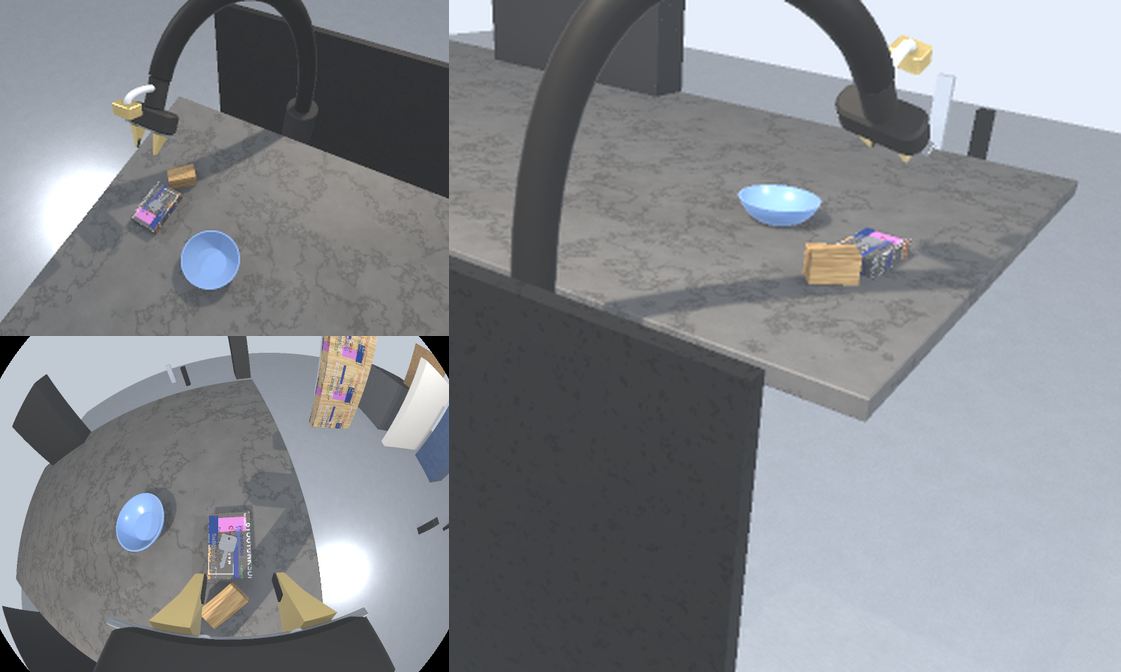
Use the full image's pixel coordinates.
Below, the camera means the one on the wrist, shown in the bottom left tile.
What horizontal-and-vertical displacement aligns the gripper with the block at [224, 605]? Use inches. Format: JSON Positive means left and up. Answer: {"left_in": 0, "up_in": -5}
Say whether the arm needs to shift left or right to align with the bowl at [139, 522]. Format: JSON Answer: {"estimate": "left"}
Moving forward 4 inches along where it's aimed, does the hand stay short of the bowl at [139, 522]? Format: JSON Answer: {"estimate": true}
